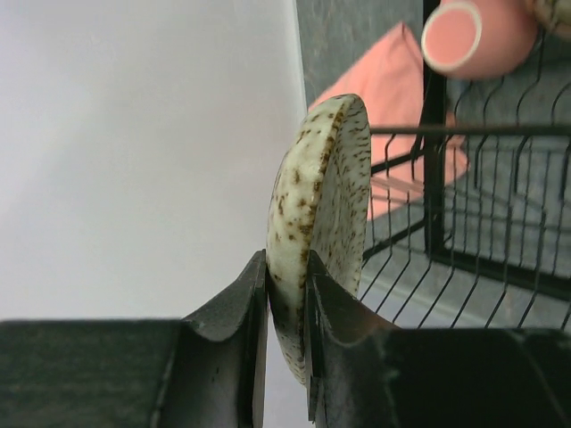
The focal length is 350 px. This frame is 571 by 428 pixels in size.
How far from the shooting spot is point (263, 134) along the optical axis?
660 millimetres

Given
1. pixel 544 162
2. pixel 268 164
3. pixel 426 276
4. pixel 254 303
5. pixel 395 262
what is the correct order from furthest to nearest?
pixel 268 164 > pixel 395 262 > pixel 426 276 > pixel 544 162 > pixel 254 303

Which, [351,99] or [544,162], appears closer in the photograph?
[351,99]

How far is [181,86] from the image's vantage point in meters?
0.550

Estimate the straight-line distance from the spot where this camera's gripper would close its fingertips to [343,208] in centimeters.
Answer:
5.3

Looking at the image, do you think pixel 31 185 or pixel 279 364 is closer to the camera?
pixel 31 185

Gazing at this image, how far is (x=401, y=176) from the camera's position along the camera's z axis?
53.4cm

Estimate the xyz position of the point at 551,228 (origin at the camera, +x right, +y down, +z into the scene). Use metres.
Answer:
(0.306, 0.016, 0.405)

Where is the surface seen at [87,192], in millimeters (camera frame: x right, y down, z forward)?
(-289, -33, 494)

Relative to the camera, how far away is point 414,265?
0.590 metres

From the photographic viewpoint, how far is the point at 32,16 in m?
0.425

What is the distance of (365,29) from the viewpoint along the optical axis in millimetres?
531

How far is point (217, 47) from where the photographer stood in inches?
22.62

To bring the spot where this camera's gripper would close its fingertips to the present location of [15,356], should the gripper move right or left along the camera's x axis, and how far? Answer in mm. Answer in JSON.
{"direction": "left", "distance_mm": 24}

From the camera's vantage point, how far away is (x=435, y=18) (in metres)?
0.326

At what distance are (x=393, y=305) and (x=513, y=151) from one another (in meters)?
0.355

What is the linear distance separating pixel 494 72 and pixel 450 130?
189mm

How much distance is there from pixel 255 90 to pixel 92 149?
29.2 cm

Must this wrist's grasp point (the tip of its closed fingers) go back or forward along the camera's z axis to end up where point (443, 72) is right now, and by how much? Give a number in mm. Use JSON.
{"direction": "forward", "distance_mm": 191}

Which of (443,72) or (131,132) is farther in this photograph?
(131,132)

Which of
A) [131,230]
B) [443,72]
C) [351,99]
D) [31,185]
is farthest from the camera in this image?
[131,230]

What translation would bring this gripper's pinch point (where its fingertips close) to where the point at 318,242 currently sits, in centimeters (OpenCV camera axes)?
(1.4, -0.6, 1.0)

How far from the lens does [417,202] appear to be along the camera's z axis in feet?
1.746

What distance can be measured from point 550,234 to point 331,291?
0.430 metres

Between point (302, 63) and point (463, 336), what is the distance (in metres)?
0.688

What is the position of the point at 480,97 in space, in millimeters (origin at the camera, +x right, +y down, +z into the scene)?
(233, -145, 425)

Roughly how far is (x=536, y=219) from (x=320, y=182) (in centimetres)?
42.2
